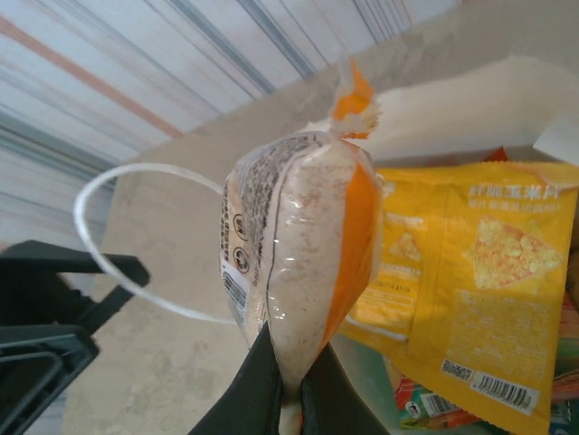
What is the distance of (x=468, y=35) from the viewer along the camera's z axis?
1.538ft

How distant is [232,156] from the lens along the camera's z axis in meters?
0.680

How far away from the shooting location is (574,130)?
0.171 metres

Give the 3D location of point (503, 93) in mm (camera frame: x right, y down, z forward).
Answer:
(109, -61, 177)

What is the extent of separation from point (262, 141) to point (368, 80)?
209mm

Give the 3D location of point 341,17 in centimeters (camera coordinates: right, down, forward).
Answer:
(8.0, -29.0, 52.0)

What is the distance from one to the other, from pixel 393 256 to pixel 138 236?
2.229 feet

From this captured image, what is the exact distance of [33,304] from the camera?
17.7cm

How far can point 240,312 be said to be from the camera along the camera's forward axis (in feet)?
0.361

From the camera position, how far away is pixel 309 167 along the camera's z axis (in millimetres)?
69

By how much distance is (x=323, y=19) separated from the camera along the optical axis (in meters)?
0.525

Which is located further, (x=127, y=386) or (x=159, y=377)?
(x=127, y=386)

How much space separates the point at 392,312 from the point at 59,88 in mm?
758

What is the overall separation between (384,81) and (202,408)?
1.826ft

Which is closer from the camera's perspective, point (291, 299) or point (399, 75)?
point (291, 299)

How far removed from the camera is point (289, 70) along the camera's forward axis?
62.0cm

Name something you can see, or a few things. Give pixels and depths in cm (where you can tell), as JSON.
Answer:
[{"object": "big yellow snack packet", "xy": [461, 272], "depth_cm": 21.6}, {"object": "striped corrugated wall", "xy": [136, 72], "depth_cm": 64.1}, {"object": "red-green packet", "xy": [434, 408], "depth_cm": 22.6}, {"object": "paper bag", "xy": [452, 109], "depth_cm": 20.1}, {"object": "clear packet", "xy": [298, 245]}, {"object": "white cord handle", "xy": [99, 263]}]

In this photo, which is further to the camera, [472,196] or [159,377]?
[159,377]
